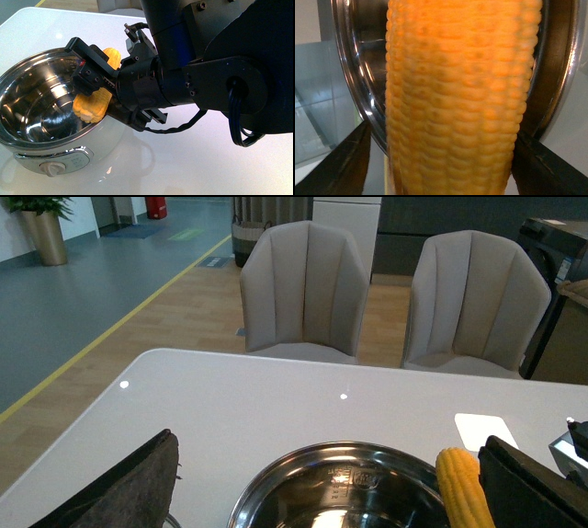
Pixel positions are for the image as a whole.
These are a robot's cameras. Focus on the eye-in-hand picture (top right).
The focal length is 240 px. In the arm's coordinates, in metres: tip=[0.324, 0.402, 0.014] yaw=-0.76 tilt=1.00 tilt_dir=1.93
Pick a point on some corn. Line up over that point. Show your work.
Corn: at (459, 79)
Going straight down, the gripper lands at: (435, 129)
Offset right in the image: about 0.024 m
Offset up in the image: about 0.026 m
Image right, in the arm's axes = (cos(yaw), sin(yaw)) = (cos(-0.76), sin(-0.76)) = (0.725, -0.689)
Image up, in the arm's axes = (-sin(yaw), cos(yaw)) = (0.689, 0.725)
Move = offset right * image right + offset up * image up = 0.024 * (0.725, -0.689) + 0.026 * (0.689, 0.725) = (0.035, 0.002) m
Target = tip + move = (0.324, 0.402) + (0.035, 0.002) = (0.359, 0.404) m
Length of the move = sqrt(0.035^2 + 0.002^2) = 0.035 m
Lined up before moving (within 0.02 m)? 0.035 >= 0.02, so no
